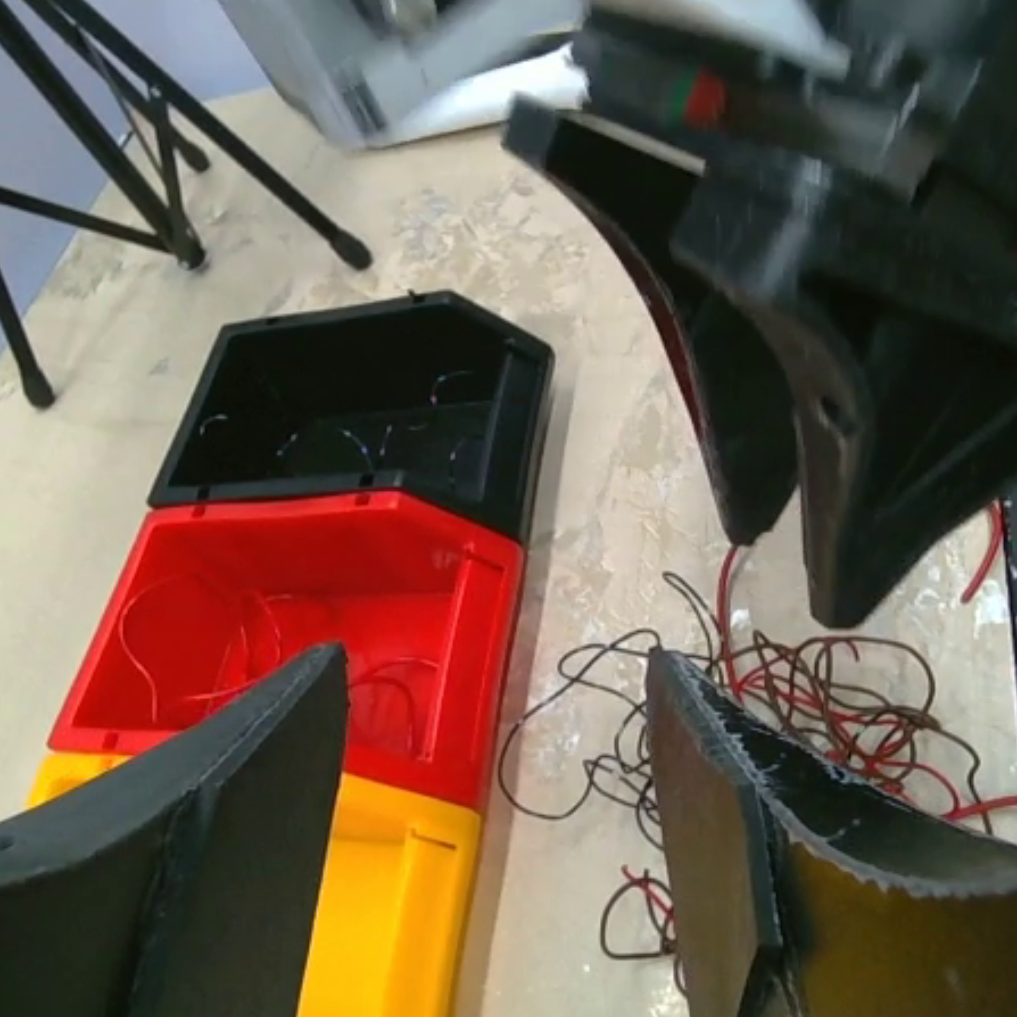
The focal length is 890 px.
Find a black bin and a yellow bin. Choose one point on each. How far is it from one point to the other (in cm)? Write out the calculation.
Black bin: pixel (415, 394), depth ~ 50.1 cm
Yellow bin: pixel (424, 856), depth ~ 33.3 cm
Offset across the image ~ 19.9 cm
Depth offset = 50.1 - 33.3 = 16.8 cm
Total distance = sqrt(offset across the image**2 + depth offset**2) = sqrt(19.9**2 + 16.8**2) = 26.0 cm
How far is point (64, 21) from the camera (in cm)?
54.7
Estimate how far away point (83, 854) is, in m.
0.066
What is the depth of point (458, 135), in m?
0.661
